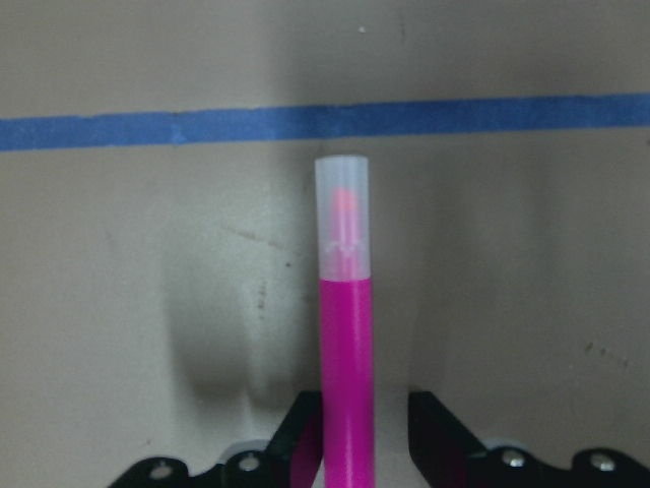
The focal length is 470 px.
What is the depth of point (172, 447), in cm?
15.3
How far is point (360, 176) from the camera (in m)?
0.14
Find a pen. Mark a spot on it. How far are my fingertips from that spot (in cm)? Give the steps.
Where the fingertips would meet: pixel (364, 414), depth ~ 16.0 cm
Pen: pixel (341, 175), depth ~ 13.9 cm
Ahead = object depth - fingertip depth = 13.9 - 16.0 = -2.1 cm
Right of the fingertips ~ -0.8 cm
Down from the fingertips ~ -7.8 cm
Total distance = sqrt(ahead**2 + right**2 + down**2) = sqrt((-2.1)**2 + (-0.8)**2 + (-7.8)**2) = 8.1 cm
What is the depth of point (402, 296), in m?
0.15
